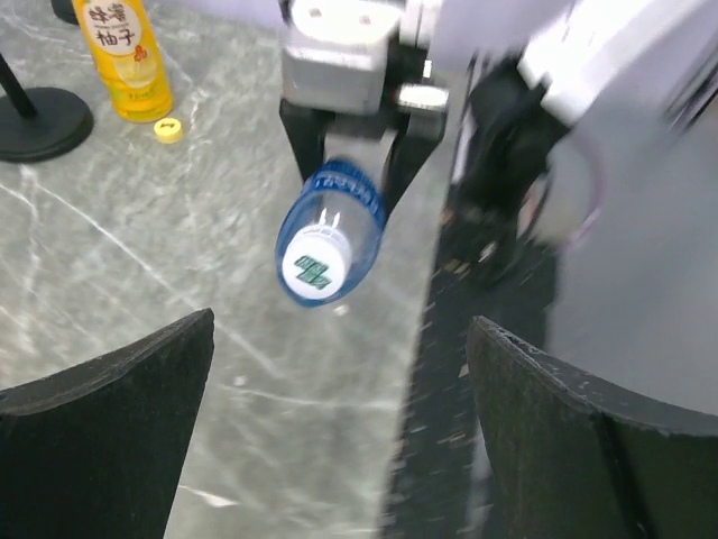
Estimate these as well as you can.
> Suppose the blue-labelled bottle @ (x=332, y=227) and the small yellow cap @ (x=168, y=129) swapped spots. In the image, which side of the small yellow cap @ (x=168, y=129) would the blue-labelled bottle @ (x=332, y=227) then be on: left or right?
left
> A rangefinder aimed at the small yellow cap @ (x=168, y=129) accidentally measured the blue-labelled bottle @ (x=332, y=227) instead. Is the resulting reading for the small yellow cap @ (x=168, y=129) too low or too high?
too low
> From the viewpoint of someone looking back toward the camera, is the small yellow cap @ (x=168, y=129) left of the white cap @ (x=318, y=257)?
no
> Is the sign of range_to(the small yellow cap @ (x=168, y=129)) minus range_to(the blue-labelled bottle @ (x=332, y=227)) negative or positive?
positive
